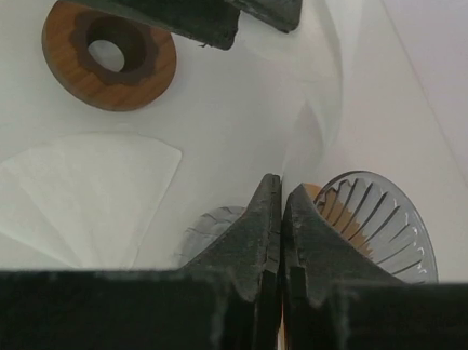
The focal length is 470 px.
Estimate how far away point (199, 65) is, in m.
0.428
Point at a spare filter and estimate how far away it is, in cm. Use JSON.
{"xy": [79, 196], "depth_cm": 32.8}
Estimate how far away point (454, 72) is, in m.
0.623
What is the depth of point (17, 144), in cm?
31.3
